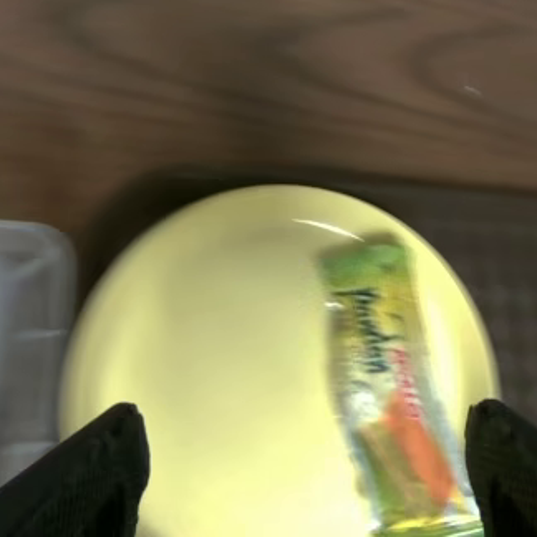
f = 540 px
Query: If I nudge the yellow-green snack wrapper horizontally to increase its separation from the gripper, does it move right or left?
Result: Right.
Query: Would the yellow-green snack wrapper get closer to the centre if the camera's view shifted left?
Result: No.
